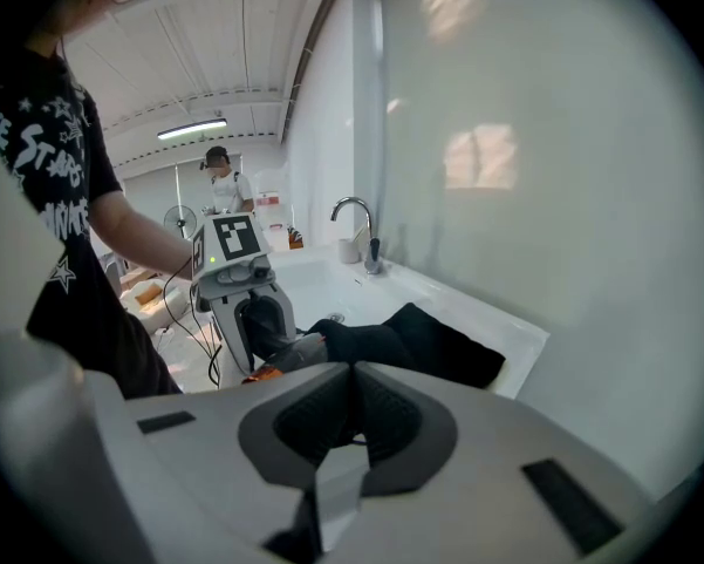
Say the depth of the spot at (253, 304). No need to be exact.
22 cm
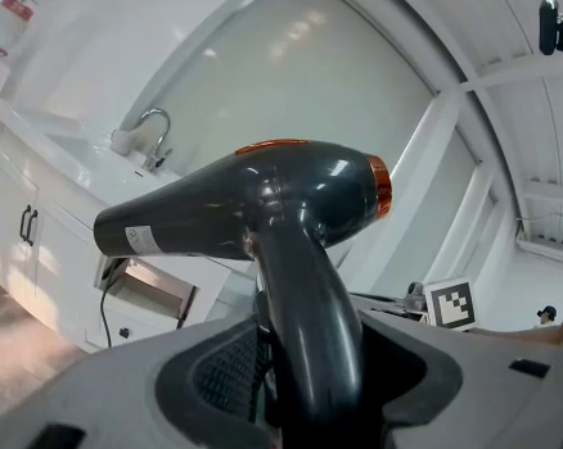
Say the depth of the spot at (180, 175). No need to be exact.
100 cm
